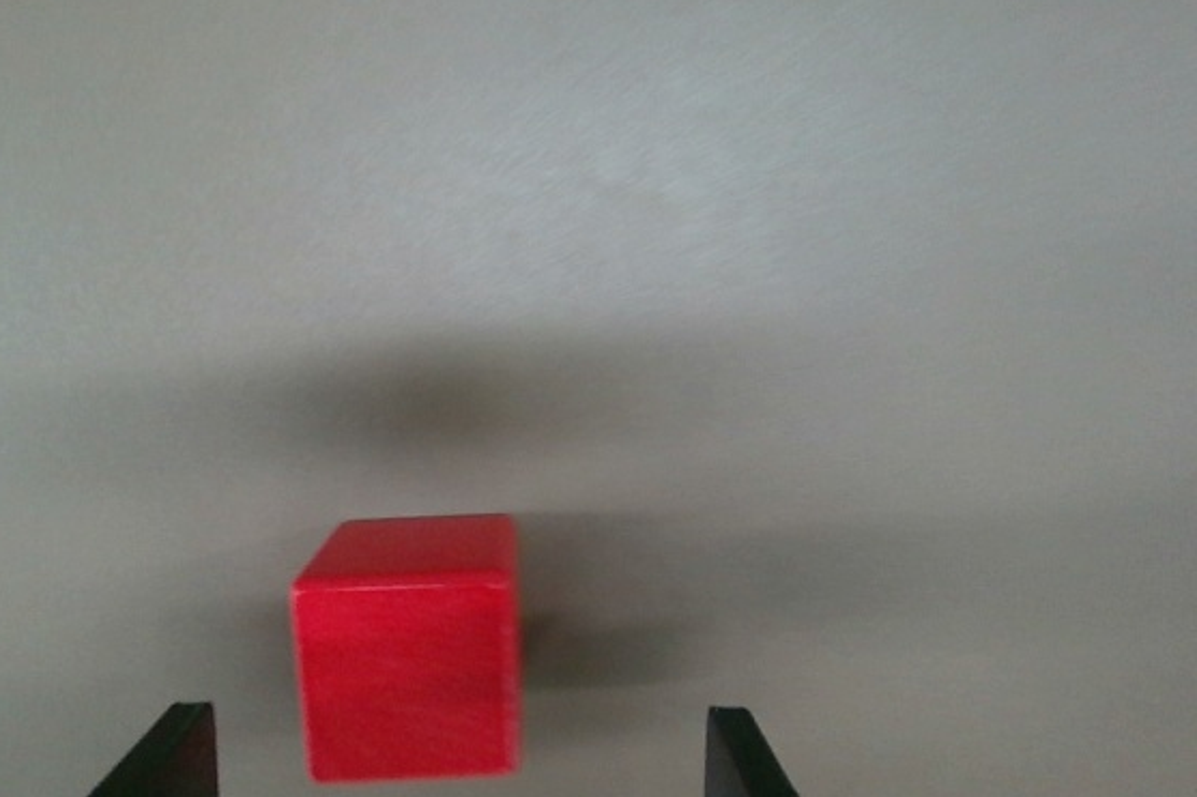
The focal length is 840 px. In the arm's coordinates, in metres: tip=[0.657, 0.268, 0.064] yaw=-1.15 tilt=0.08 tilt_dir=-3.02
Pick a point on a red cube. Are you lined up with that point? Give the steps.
Red cube: at (409, 645)
Going straight down, the gripper lands at: (474, 658)
Error right in the image: about -0.015 m
Error up in the image: about 0.003 m
Image right, in the arm's axes = (cos(yaw), sin(yaw)) = (cos(-1.15), sin(-1.15)) = (0.408, -0.913)
Image up, in the arm's axes = (-sin(yaw), cos(yaw)) = (0.913, 0.408)
Move = error right * image right + error up * image up = -0.015 * (0.408, -0.913) + 0.003 * (0.913, 0.408) = (-0.003, 0.015) m
New position = tip + move = (0.657, 0.268) + (-0.003, 0.015) = (0.654, 0.283) m
Length of the move = sqrt((-0.003)^2 + 0.015^2) = 0.015 m
Lined up (within 0.02 m)? 0.015 < 0.02, so yes
